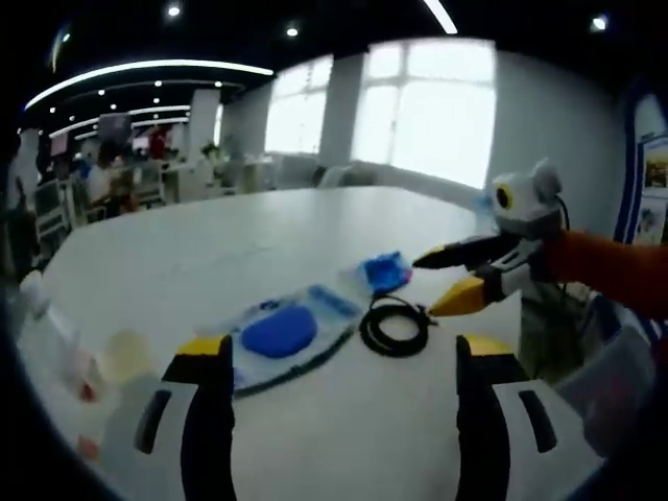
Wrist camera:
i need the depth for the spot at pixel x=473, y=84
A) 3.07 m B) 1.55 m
B
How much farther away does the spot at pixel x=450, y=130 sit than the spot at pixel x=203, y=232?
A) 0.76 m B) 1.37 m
B
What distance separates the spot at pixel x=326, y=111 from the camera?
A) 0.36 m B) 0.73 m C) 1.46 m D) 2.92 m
D
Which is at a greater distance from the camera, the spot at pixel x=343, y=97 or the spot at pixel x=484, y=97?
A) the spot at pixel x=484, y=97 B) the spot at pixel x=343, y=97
B
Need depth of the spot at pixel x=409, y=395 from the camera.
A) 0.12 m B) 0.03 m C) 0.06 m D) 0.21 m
D
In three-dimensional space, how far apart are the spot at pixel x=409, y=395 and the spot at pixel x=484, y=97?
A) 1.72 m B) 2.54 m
B
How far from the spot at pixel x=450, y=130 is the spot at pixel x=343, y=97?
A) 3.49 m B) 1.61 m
B
